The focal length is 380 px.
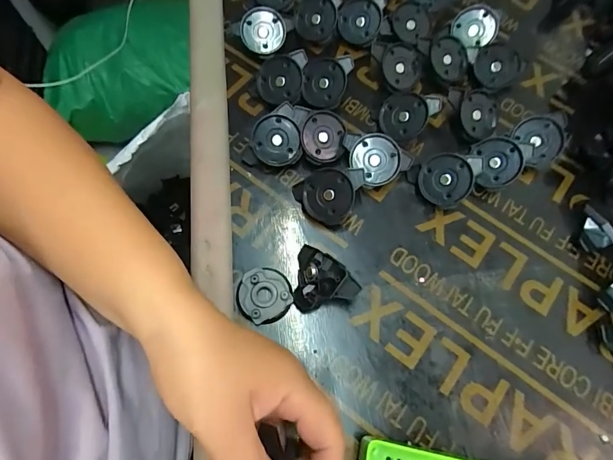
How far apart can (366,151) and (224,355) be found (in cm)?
19.9

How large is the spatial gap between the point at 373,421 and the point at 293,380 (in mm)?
90

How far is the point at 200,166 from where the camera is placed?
33.0 cm

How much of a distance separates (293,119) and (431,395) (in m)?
0.24

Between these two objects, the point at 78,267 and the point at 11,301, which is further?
the point at 78,267

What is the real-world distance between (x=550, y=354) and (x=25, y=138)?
0.40 metres

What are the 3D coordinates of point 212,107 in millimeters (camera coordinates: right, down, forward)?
(-81, -107, 329)

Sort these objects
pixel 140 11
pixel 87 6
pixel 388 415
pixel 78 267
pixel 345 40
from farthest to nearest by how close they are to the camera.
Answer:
pixel 87 6, pixel 140 11, pixel 345 40, pixel 388 415, pixel 78 267

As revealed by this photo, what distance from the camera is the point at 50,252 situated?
246 mm

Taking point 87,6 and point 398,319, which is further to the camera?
point 87,6

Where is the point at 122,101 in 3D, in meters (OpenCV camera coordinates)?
(-0.498, -0.347, 1.025)

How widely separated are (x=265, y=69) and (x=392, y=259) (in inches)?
8.18

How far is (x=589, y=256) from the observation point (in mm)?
314

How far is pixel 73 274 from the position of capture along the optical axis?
245mm

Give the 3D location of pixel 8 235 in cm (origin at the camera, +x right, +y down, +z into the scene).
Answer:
(-19.8, 0.3, 25.2)

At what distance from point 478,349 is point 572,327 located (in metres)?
0.08

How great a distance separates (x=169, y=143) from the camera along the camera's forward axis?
670 mm

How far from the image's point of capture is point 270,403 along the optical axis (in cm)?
20.7

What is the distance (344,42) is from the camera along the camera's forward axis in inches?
14.94

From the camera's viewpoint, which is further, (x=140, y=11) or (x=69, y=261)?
(x=140, y=11)

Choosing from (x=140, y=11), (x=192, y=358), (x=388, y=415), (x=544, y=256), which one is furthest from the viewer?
(x=140, y=11)

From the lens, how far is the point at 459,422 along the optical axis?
26.7 centimetres

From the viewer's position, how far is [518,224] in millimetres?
325
